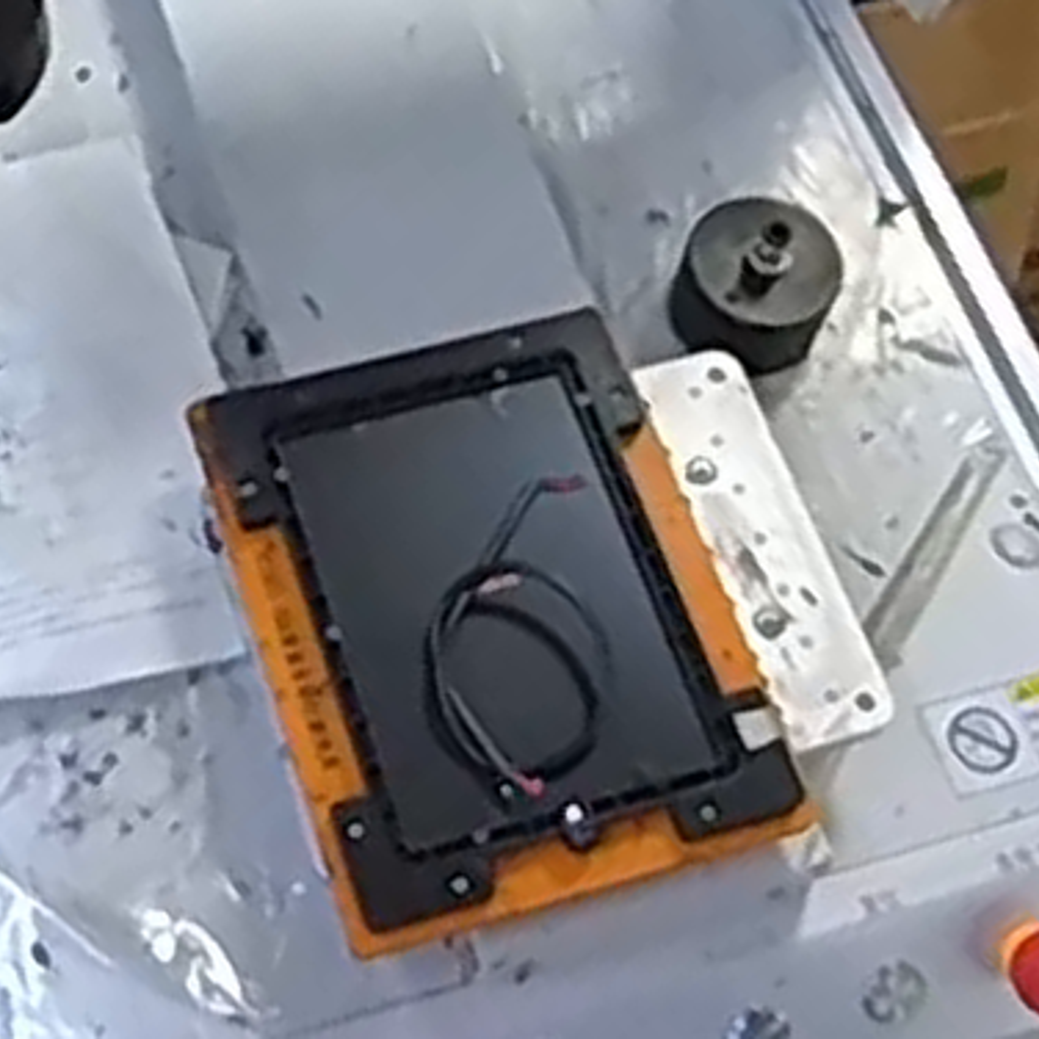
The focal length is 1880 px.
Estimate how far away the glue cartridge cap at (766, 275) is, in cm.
70.7
